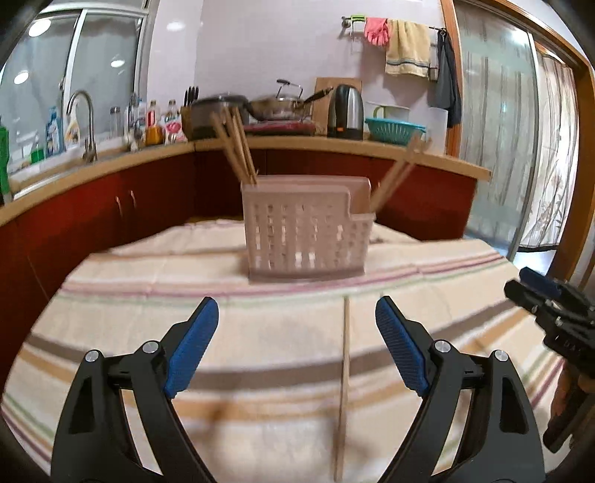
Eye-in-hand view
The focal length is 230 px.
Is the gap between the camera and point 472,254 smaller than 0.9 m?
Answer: Yes
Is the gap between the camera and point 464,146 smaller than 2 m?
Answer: Yes
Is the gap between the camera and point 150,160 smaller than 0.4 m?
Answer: No
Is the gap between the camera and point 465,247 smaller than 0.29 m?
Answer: No
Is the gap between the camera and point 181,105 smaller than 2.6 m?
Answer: Yes
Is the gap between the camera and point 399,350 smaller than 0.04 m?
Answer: No
